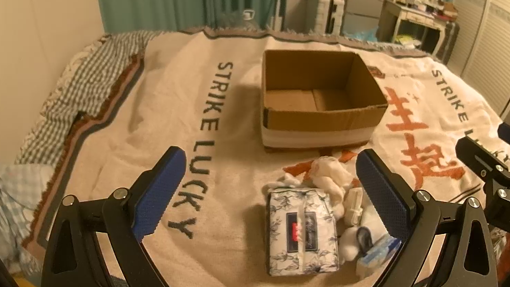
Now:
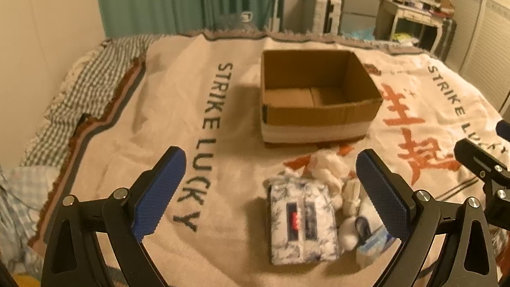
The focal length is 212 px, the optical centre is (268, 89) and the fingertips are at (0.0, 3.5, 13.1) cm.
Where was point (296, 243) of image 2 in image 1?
[296, 254]
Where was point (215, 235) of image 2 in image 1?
[212, 243]
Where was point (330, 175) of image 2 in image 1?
[332, 183]
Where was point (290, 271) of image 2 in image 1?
[289, 282]
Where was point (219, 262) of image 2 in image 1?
[215, 270]
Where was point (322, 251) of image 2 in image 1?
[322, 263]
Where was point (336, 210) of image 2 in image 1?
[337, 219]
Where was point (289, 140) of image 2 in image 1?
[290, 145]
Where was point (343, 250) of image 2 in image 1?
[344, 260]
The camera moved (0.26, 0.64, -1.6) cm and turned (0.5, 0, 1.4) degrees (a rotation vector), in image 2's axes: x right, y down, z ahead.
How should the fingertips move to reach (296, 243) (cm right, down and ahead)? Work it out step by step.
Same point in image 1: (296, 254)
Lens distortion: too large to triangulate
Depth: about 19.6 cm
Right of the camera: about 3.3 cm
Down from the camera: about 17.7 cm
From the fingertips = (right, down, depth) - fingertips = (3.3, 17.7, 19.6) - (0.0, 3.5, 13.1) = (3.3, 14.2, 6.5) cm
Between the fingers? no
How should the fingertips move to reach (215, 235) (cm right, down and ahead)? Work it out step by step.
Same point in image 1: (212, 243)
Lens distortion: too large to triangulate
Depth: about 23.5 cm
Right of the camera: about -7.2 cm
Down from the camera: about 20.1 cm
From the fingertips = (right, down, depth) - fingertips = (-7.2, 20.1, 23.5) - (0.0, 3.5, 13.1) = (-7.2, 16.6, 10.4) cm
Between the fingers? no
